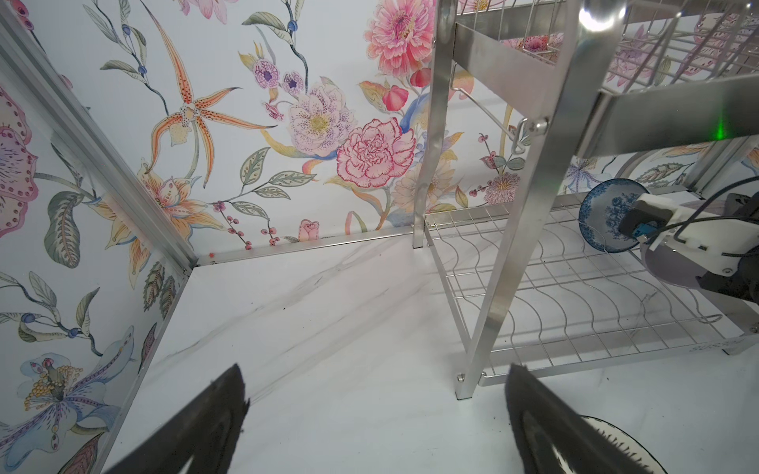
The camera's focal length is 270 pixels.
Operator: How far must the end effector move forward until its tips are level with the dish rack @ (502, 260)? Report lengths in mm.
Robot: 100 millimetres
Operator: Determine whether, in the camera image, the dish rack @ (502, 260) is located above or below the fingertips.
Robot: above
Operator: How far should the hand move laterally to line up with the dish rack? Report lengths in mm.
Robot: right 93 millimetres
